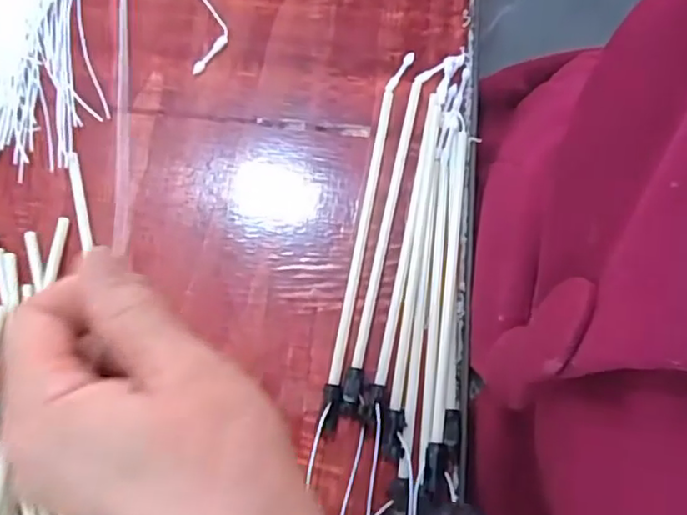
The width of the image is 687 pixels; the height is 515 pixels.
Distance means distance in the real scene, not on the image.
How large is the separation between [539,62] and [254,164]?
225 mm

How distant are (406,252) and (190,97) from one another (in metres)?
0.164

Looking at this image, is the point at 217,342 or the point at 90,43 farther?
the point at 90,43

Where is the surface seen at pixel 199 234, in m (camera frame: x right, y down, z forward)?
(-0.082, -0.013, 0.362)

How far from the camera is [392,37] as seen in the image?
394mm

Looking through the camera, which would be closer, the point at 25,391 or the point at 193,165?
the point at 25,391

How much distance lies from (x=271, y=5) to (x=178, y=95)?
0.279 feet

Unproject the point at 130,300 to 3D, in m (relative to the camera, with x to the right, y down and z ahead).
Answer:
(-0.070, 0.014, 0.210)

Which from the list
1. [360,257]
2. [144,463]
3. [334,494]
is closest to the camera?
[144,463]

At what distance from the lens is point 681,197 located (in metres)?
0.165

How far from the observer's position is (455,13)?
400 mm

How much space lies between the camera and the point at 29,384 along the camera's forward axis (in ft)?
0.617

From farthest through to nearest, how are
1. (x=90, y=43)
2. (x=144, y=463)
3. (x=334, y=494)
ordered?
(x=90, y=43), (x=334, y=494), (x=144, y=463)

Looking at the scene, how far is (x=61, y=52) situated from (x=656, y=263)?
1.198 feet

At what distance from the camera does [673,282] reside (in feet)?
0.528

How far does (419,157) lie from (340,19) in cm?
10.8

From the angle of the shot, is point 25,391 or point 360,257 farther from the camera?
point 360,257

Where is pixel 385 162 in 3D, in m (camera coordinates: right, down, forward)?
(0.026, -0.058, 0.375)

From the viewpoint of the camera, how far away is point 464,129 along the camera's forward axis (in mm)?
375

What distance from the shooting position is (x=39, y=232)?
36.0 cm

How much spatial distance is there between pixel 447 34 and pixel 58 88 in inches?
9.59

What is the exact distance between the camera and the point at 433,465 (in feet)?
1.031

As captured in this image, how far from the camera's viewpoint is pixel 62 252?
357 millimetres
